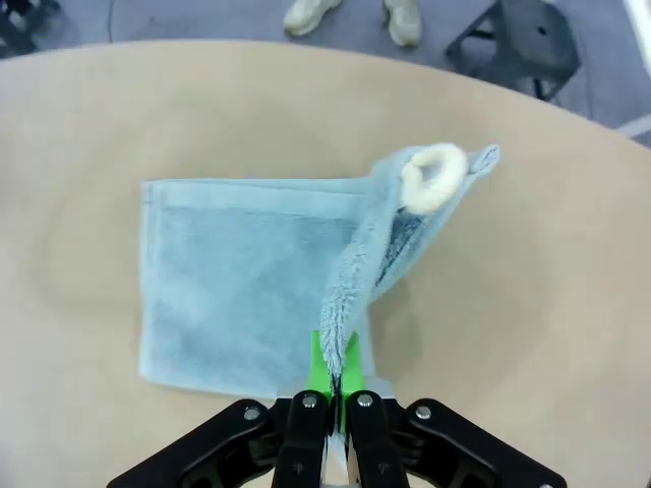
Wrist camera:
<question>distance from the spot at x=357, y=86 to the towel at x=234, y=289? Measure in inches. Tell me briefly.</question>
<answer>About 7.9 in, straight-line.</answer>
<question>How do the spot at x=476, y=349 and the spot at x=238, y=432 compare, which is closer to the camera? Tell me briefly.</question>
<answer>the spot at x=238, y=432</answer>
<question>Let me know the depth of the towel at x=234, y=289. Measure in inches. Tell me briefly.</question>
<answer>It's 11.4 in away.</answer>
<question>Pick the farther one: the spot at x=588, y=123 or the spot at x=423, y=28. Tell me briefly.</question>
<answer>The spot at x=423, y=28.</answer>
